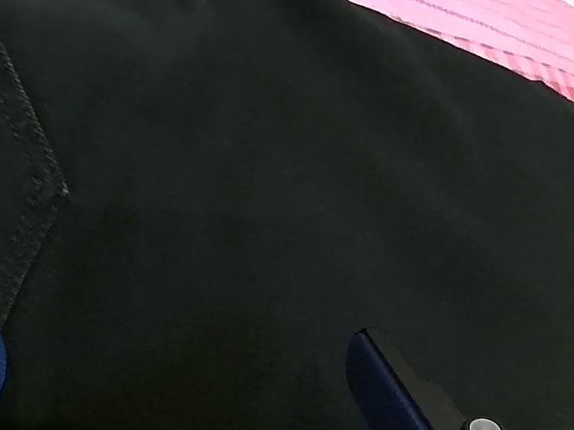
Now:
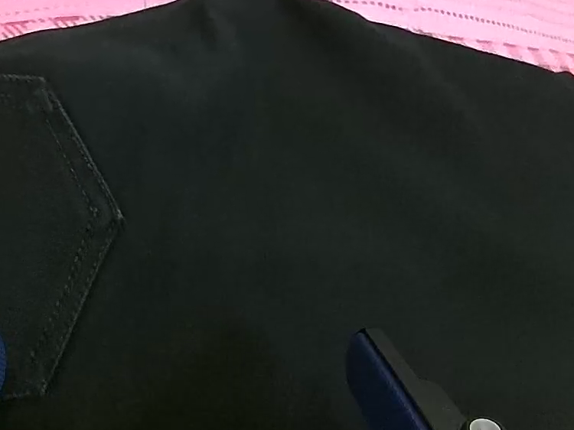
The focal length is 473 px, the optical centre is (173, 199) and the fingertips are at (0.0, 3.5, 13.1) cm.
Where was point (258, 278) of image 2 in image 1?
[221, 270]
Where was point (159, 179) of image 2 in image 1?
[113, 152]
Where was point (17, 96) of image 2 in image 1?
out of view
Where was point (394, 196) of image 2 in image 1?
[368, 192]
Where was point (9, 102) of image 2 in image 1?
out of view
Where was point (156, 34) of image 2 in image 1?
out of view
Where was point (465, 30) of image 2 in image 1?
[445, 24]
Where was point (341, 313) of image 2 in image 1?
[310, 312]
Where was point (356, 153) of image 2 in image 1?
[330, 142]
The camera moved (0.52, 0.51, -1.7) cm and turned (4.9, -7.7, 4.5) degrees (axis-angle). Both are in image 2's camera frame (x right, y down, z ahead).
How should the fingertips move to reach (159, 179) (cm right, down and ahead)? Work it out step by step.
In image 1: (113, 152)
Lens distortion: small
Without the rotation = (113, 152) rotated by (-4.9, 7.7, -4.5) degrees = (175, 195)
Parallax in x = 175 - 159 = 16 px
Pixels from centre = 175 - 173 = 2 px
Depth = (focal length * move right - pixels from centre * move ahead) / parallax = (473 * 0.52 - 2 * (-1.7)) / 16 = (245.96 - (-3.4)) / 16 = 249.36 / 16 = 15.6 cm
Right of the camera = (x - centre x) * depth / focal length = (159 - 173) * 15.6 / 473 = -0.5 cm
Down from the camera = (y - centre y) * depth / focal length = (179 - 199) * 15.6 / 473 = -0.7 cm
From the fingertips = (right, down, depth) - fingertips = (-0.5, -0.7, 15.6) - (0.0, 3.5, 13.1) = (-0.5, -4.2, 2.5) cm
Between the fingers? no
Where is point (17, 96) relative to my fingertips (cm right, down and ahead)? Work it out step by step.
In image 1: out of view, so can't triangulate
Depth by eye: about 16.0 cm
Right of the camera: about -5.6 cm
Down from the camera: about -3.7 cm
From the fingertips = (right, down, depth) - fingertips = (-5.6, -3.7, 16.0) - (0.0, 3.5, 13.1) = (-5.6, -7.2, 2.9) cm
Between the fingers? no
